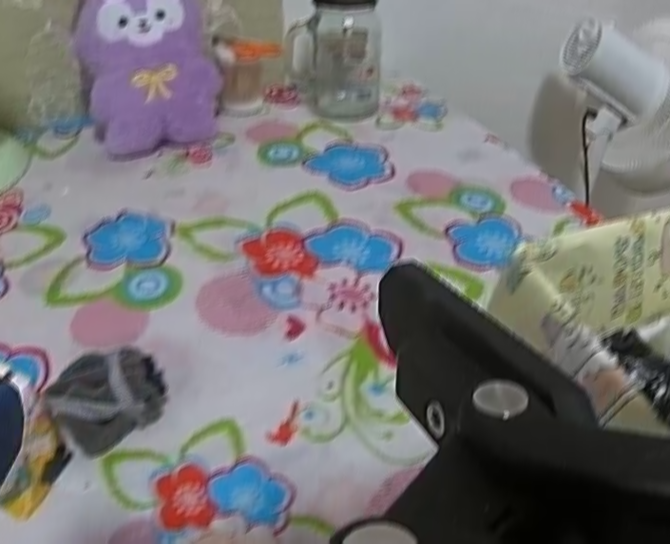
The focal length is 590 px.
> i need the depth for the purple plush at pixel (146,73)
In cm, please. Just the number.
52
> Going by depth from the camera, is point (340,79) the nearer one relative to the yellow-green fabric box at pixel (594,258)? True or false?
False
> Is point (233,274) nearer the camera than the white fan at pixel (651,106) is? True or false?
True
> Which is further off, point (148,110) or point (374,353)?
point (148,110)
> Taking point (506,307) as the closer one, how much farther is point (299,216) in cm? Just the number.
20
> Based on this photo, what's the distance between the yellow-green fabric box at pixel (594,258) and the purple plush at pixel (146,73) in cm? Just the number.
44
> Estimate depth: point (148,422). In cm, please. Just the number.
30
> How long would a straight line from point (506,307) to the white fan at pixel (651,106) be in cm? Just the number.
66
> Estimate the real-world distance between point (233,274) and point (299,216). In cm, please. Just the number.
9
